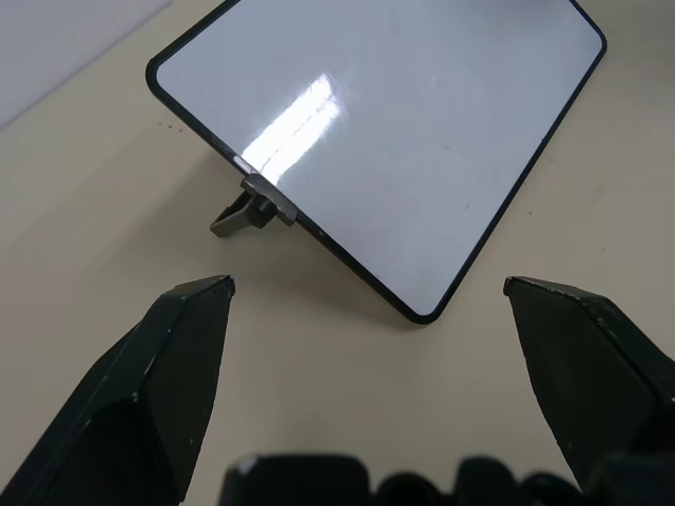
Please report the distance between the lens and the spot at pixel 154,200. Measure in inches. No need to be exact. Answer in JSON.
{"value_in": 10}

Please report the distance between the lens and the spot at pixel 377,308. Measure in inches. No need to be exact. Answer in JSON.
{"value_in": 9}

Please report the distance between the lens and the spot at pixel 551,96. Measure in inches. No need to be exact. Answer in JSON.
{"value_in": 11}

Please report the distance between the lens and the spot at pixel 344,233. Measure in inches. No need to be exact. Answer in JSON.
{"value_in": 8}

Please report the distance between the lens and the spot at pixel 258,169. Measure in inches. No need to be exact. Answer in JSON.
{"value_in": 8}

